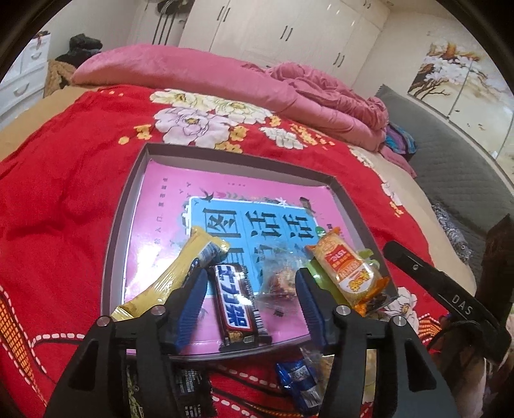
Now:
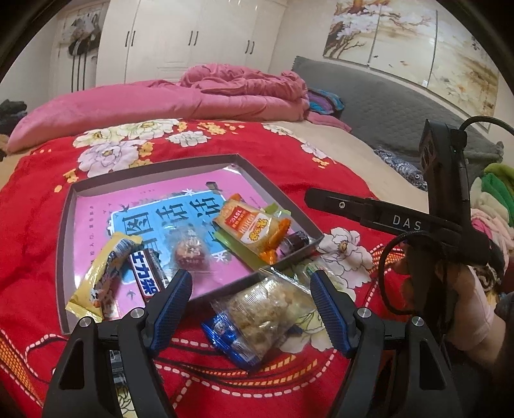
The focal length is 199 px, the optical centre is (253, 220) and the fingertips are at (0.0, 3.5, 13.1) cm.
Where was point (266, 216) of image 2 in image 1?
[369, 268]
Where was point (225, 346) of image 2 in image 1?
[295, 392]
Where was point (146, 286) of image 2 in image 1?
[233, 314]
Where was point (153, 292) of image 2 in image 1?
[240, 324]
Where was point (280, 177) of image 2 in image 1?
[366, 217]
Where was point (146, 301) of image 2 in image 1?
[229, 332]
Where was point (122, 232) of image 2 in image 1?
[202, 227]
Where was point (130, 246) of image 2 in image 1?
[215, 254]
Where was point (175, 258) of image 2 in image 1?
[270, 287]
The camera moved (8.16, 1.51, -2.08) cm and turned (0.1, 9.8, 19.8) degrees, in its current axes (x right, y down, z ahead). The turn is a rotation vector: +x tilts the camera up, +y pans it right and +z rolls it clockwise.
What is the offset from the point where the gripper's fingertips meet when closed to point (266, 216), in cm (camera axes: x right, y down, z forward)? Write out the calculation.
Match in image 1: (369, 268)
Lens distortion: too large to triangulate
Depth ≈ 20.6 cm
Right of the camera = (x − centre x) × depth ÷ focal length = (266 − 253) × 20.6 ÷ 199 = 1.3 cm
Down from the camera = (y − centre y) × depth ÷ focal length = (216 − 220) × 20.6 ÷ 199 = -0.4 cm
Offset = (right, down, depth) − fingertips = (1.3, -0.4, 20.6) − (0.0, 3.5, 13.1) = (1.3, -3.9, 7.5) cm
Is that point where the fingertips would close? no
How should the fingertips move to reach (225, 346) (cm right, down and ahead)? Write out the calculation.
Match in image 1: (295, 392)
Lens distortion: too large to triangulate
Depth ≈ 13.8 cm
Right of the camera ≈ -2.3 cm
Down from the camera ≈ 10.3 cm
Offset = (right, down, depth) − fingertips = (-2.3, 10.3, 13.8) − (0.0, 3.5, 13.1) = (-2.3, 6.8, 0.7) cm
Is that point where the fingertips would close? no
